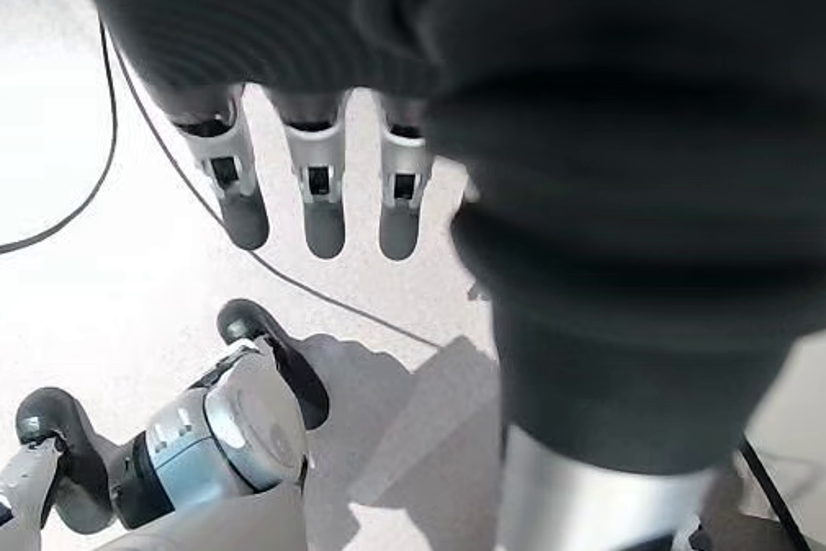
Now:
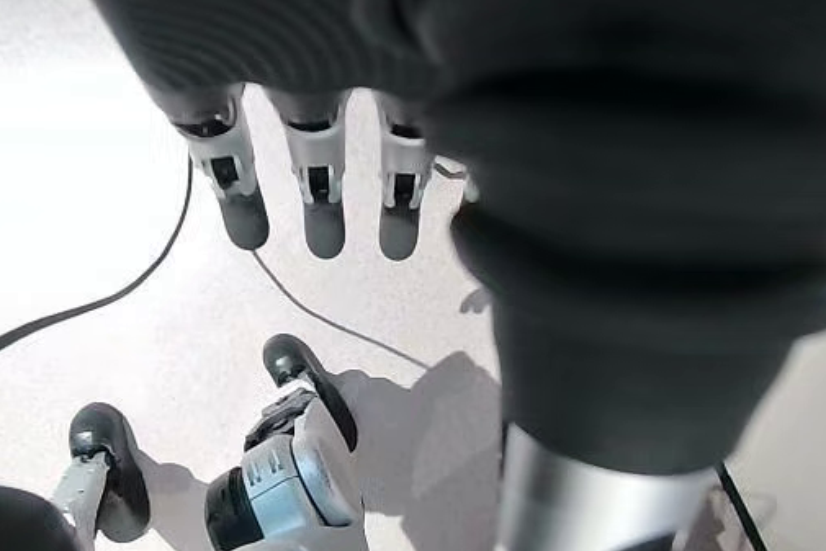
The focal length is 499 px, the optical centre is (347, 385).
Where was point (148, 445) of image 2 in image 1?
[105, 429]
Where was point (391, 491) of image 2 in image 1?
[372, 460]
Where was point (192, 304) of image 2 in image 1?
[137, 274]
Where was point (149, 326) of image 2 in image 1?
[94, 300]
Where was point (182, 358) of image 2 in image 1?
[133, 334]
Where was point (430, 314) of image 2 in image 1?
[398, 267]
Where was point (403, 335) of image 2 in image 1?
[370, 292]
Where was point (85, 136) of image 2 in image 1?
[2, 96]
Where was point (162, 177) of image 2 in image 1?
[90, 135]
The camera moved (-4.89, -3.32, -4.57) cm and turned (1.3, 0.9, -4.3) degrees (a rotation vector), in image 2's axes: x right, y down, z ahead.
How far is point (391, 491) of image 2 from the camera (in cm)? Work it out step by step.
Match in image 1: (372, 460)
Lens distortion: small
Without the rotation = (372, 460) rotated by (-1.3, -0.9, 4.3) degrees = (358, 473)
Parallax in x = 358 − 391 = -33 px
Pixels from centre = 358 − 347 = 11 px
Depth = (focal length × move right − pixels from centre × move ahead) / parallax = (499 × (-4.89) − 11 × (-4.57)) / (-33) = (-2440.11 − (-50.27)) / (-33) = -2389.84 / (-33) = 72.4 cm
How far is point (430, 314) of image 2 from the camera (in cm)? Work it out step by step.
Match in image 1: (398, 267)
Lens distortion: small
Without the rotation = (398, 267) rotated by (-1.3, -0.9, 4.3) degrees = (398, 283)
Parallax in x = 398 − 430 = -32 px
Pixels from centre = 398 − 347 = 51 px
Depth = (focal length × move right − pixels from centre × move ahead) / parallax = (499 × (-4.89) − 51 × (-4.57)) / (-32) = (-2440.11 − (-233.07)) / (-32) = -2207.04 / (-32) = 69.0 cm
